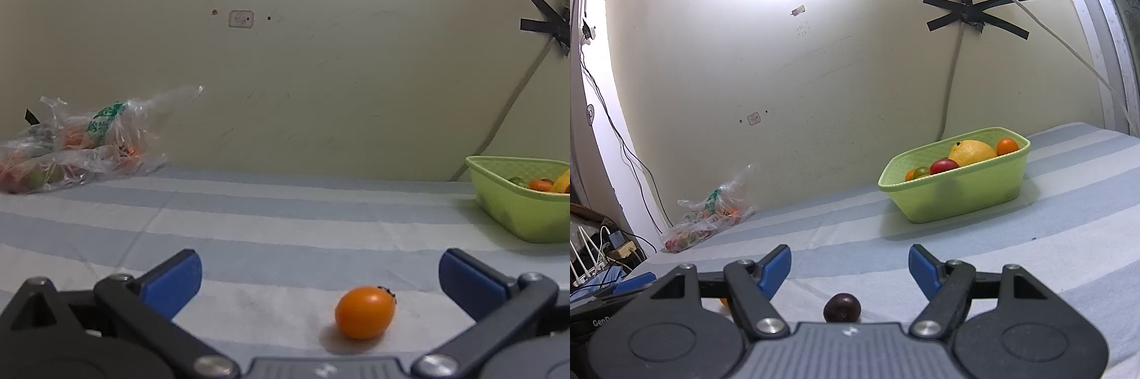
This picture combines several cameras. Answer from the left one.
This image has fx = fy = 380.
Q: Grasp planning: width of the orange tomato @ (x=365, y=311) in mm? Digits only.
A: 33
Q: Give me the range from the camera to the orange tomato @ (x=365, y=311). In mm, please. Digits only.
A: 189
